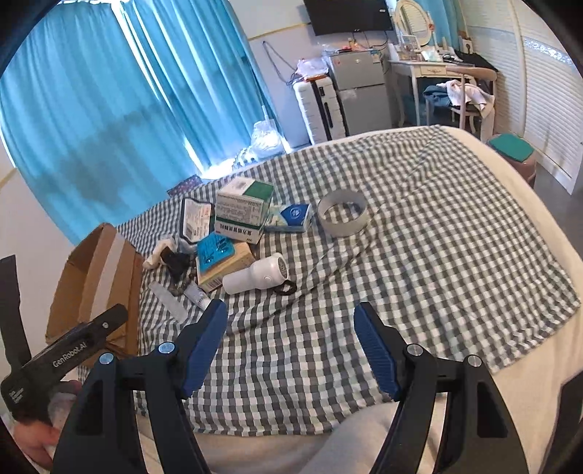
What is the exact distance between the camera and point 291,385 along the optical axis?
222 millimetres

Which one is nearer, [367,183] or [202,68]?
[367,183]

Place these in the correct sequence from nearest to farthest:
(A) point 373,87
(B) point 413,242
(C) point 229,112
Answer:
(B) point 413,242 → (A) point 373,87 → (C) point 229,112

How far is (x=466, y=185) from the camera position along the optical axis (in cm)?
31.3

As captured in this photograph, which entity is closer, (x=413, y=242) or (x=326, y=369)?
(x=326, y=369)

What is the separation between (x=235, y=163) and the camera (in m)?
1.662

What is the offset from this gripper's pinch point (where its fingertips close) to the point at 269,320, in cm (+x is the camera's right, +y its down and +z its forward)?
(-3.2, 6.7, 16.5)

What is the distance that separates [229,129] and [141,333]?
205.5 cm

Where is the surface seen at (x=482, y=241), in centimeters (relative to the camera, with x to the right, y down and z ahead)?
(28.7, -0.5, 24.6)

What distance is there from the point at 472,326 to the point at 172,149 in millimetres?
2174

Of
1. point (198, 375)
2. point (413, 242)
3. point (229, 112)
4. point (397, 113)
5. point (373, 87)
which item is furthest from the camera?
point (229, 112)

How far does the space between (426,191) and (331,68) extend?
1457mm

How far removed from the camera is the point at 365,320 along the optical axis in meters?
0.095

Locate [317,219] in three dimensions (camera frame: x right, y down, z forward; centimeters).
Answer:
(4.2, -4.2, 37.8)

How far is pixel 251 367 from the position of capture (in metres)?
0.253

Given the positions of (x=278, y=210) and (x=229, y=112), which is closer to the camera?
(x=278, y=210)

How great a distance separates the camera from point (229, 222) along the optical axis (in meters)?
0.340

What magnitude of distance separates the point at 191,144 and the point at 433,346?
92.77 inches

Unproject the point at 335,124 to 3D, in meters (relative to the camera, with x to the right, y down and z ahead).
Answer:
(0.333, -0.912, 1.516)

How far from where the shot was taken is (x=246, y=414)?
20.8 cm

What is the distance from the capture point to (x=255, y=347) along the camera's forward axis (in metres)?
0.273

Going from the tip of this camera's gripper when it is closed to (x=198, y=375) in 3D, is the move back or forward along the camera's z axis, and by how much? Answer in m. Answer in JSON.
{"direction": "back", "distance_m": 0.059}

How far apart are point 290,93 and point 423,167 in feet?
5.749

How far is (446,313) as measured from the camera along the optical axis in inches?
8.41

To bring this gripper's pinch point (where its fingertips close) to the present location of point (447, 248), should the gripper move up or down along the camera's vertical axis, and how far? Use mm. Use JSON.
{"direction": "up", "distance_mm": 31}

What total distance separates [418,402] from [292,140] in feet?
7.153

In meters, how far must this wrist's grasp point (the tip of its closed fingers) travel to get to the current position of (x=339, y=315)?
0.158
